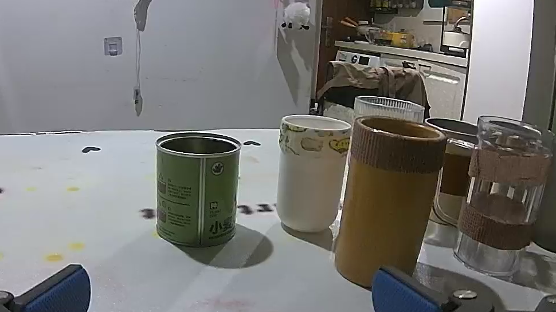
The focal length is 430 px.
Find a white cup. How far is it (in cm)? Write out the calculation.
Pixel: (313, 173)
Edges: (302, 232), (317, 116)
Apparent span = √((317 - 302)² + (232 - 116)²) = 117 px
Real span ≈ 10.9 cm
Depth = focal length · real span / apparent span = 430 · 10.9 / 117 = 40.1 cm
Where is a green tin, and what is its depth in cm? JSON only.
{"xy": [198, 190], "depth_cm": 34.3}
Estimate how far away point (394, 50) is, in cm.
261.1
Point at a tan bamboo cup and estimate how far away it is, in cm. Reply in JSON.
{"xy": [390, 207], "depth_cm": 28.5}
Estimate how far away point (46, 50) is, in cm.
118.0
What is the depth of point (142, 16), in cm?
121.9
